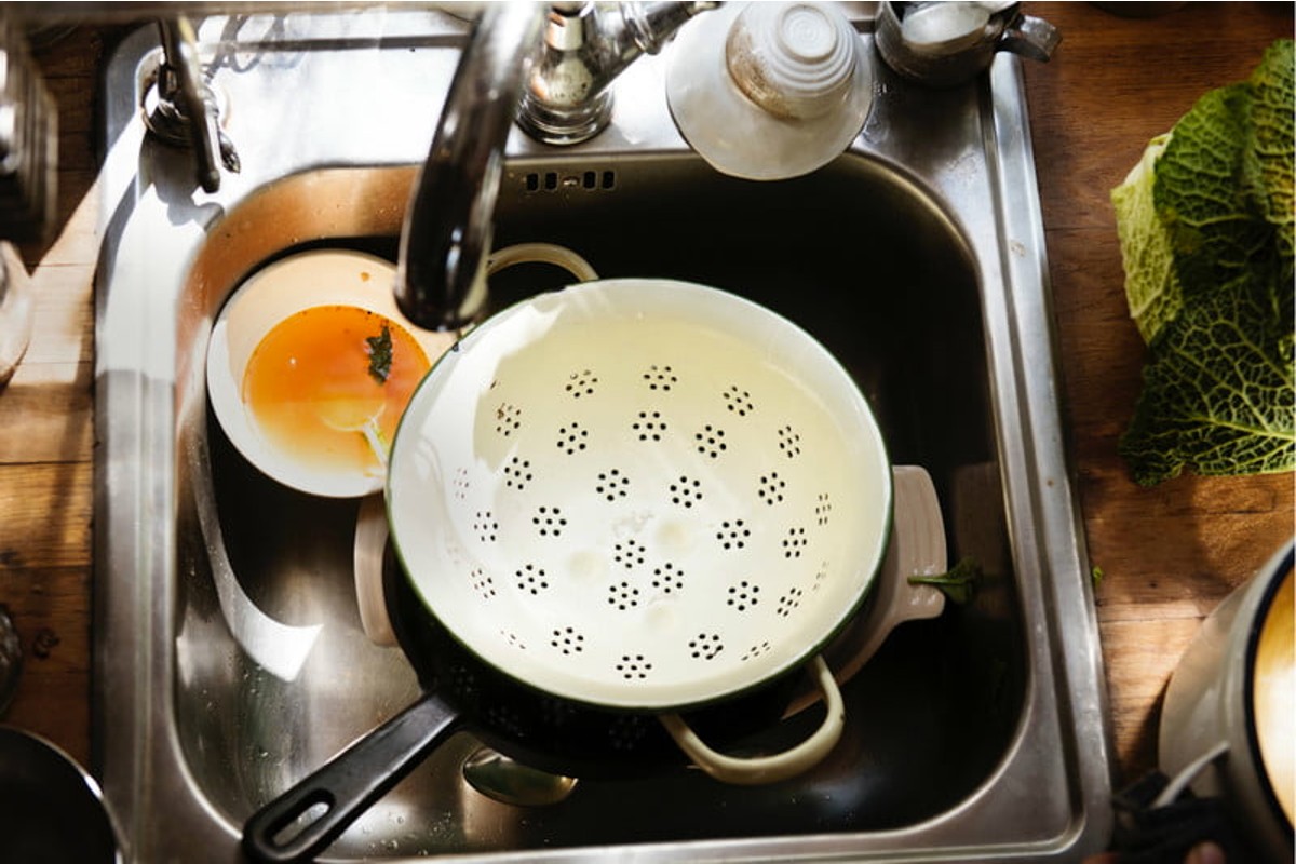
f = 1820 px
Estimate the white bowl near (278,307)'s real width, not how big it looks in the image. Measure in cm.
13.3 cm.

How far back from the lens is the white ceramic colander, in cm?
103.2 cm.

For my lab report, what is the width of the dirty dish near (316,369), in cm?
13.9 cm.

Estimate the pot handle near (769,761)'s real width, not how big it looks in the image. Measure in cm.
8.0 cm.

